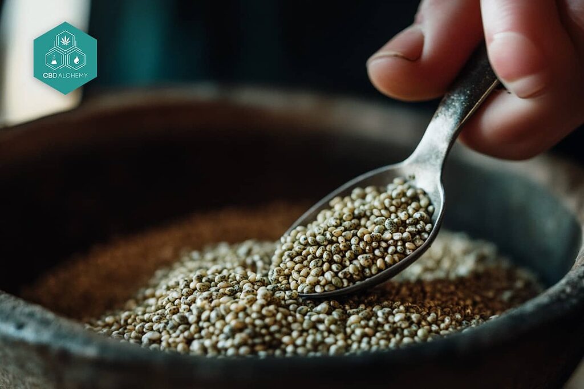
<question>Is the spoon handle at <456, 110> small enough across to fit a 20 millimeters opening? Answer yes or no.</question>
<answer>yes</answer>
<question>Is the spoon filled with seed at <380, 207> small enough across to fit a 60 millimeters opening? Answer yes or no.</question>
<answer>yes</answer>
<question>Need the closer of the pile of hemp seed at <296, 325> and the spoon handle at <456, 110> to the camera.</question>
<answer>the pile of hemp seed</answer>
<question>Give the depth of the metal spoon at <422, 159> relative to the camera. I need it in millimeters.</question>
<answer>~231 millimeters</answer>
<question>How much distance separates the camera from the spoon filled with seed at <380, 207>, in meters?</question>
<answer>~0.221 meters</answer>
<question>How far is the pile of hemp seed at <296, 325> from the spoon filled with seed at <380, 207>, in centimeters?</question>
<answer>~4.3 centimeters</answer>
